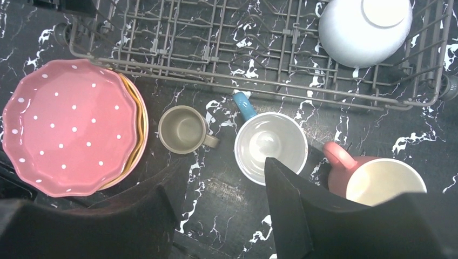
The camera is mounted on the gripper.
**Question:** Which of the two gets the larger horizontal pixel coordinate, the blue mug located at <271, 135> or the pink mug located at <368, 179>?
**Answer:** the pink mug

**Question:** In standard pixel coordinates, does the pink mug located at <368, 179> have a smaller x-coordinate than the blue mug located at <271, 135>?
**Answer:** no

